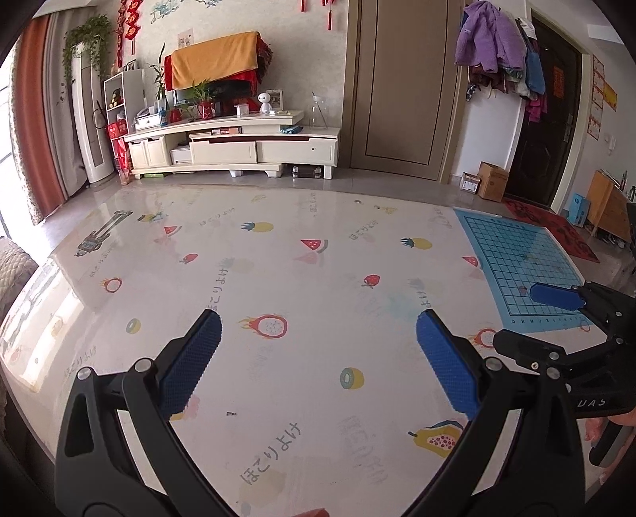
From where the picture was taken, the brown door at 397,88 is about 57.5in away.
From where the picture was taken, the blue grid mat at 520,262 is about 14.9in away.
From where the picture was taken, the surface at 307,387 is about 8.5in away.
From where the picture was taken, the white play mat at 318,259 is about 14.5in away.
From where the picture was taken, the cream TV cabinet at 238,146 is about 62.3in away.
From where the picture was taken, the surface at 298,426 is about 7.2in away.
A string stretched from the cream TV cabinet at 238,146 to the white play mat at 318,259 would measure 60.4in.
